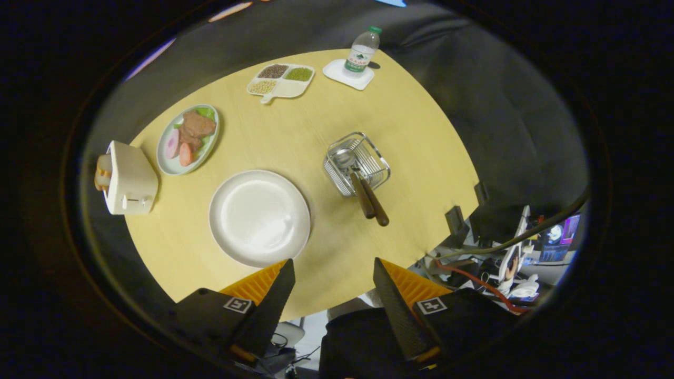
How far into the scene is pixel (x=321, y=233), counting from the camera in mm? 335
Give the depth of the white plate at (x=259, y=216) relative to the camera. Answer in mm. 310
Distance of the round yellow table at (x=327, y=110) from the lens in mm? 370
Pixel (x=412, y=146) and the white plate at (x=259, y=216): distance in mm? 407
